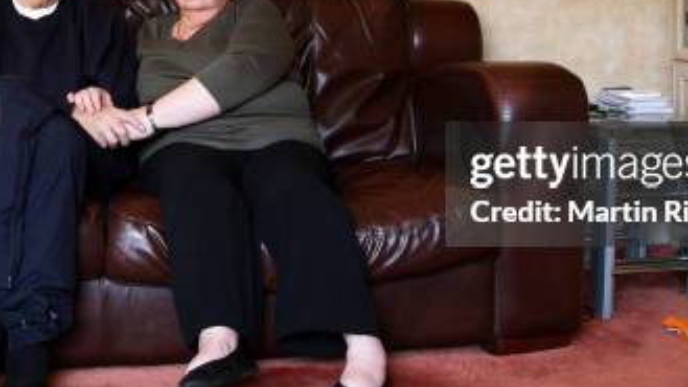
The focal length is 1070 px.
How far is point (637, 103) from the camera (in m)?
2.953
